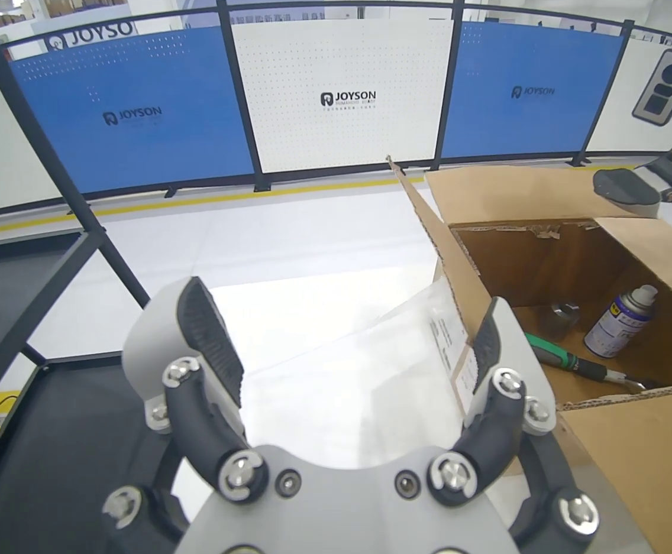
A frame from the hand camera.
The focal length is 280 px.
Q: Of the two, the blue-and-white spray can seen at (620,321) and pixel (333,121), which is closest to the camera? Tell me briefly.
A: Pretty sure it's the blue-and-white spray can seen at (620,321).
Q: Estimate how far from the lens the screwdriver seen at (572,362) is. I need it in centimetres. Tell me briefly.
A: 33.7 cm.
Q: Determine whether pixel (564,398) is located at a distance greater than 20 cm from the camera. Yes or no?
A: yes
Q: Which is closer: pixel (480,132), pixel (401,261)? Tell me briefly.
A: That's pixel (401,261).
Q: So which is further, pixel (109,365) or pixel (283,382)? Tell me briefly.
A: Pixel (109,365) sits farther back.
